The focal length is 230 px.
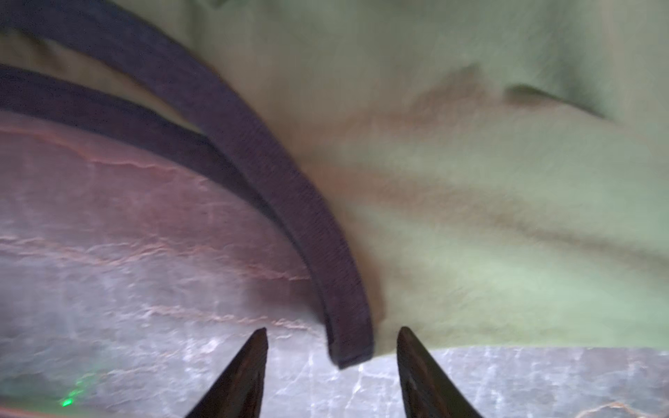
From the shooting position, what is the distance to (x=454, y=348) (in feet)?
0.417

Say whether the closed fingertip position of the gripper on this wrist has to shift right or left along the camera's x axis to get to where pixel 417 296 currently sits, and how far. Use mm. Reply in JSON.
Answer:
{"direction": "right", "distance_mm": 43}

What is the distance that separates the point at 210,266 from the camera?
4.20 inches

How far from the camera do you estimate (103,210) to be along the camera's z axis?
0.321 feet

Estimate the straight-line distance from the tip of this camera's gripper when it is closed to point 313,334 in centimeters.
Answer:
2.7

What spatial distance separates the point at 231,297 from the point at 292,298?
0.094ft

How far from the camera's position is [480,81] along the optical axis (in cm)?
9.7

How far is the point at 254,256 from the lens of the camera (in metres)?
0.107

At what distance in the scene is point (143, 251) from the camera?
103 millimetres

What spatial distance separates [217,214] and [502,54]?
13.4cm

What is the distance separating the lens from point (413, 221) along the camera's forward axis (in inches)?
4.25

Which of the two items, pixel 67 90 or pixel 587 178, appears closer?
pixel 67 90

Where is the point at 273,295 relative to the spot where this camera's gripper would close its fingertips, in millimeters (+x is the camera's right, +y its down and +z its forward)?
(-27, -11, 18)

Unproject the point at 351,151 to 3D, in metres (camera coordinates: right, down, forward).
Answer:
(0.008, -0.022, 0.099)

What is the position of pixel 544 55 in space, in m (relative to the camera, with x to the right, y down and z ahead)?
(0.088, -0.059, 0.097)

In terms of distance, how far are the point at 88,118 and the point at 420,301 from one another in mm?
160

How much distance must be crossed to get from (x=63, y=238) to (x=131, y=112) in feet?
0.196

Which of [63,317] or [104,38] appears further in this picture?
[63,317]

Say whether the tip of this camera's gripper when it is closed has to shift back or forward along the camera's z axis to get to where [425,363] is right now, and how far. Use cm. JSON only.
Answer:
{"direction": "back", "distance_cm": 2.1}

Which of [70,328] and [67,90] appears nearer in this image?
[67,90]

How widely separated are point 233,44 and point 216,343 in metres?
0.124

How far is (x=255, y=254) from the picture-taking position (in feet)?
0.351

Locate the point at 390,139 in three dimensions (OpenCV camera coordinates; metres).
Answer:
(0.025, -0.027, 0.099)

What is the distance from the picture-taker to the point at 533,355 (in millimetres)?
133

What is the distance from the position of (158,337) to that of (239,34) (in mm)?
131
